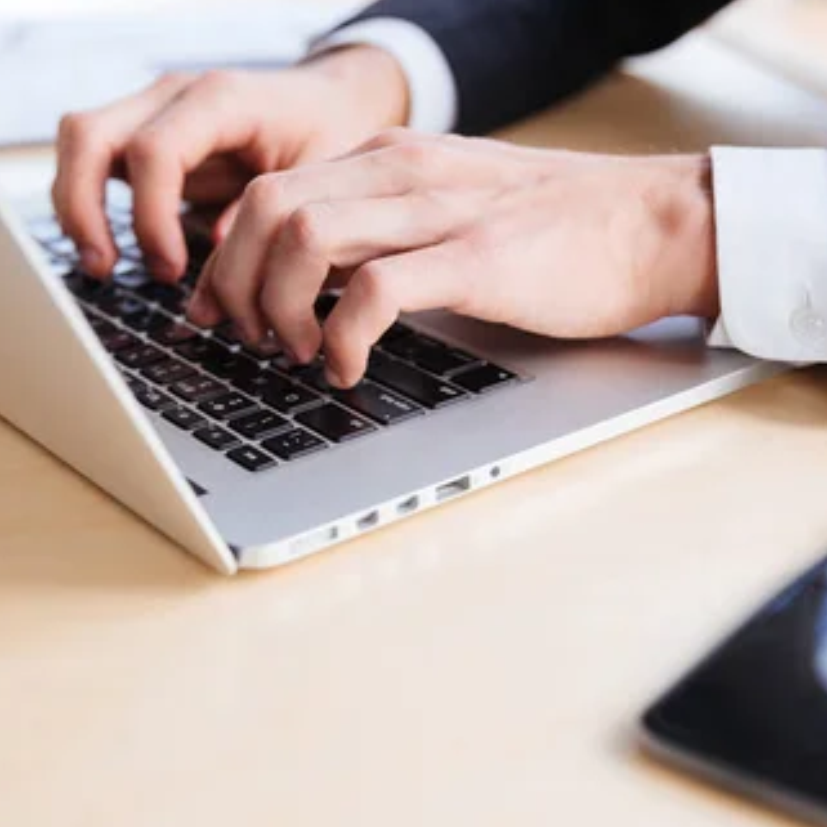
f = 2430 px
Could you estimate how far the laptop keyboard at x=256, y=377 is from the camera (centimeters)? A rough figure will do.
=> 88 centimeters
